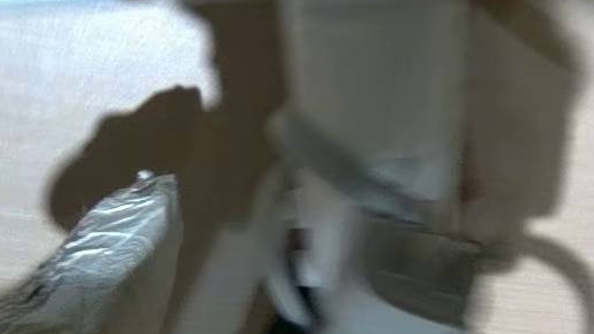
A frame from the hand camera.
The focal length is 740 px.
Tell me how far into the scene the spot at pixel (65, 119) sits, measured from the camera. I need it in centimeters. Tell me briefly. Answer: Measured from the camera, the spot at pixel (65, 119) is 18.0 cm away.
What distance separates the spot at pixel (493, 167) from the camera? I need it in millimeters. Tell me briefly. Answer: Looking through the camera, the spot at pixel (493, 167) is about 182 mm away.
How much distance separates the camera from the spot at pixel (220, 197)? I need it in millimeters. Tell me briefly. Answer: In camera coordinates, the spot at pixel (220, 197) has a depth of 191 mm.
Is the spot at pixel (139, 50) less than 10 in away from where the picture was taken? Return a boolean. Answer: True
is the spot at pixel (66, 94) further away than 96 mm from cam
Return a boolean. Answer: True
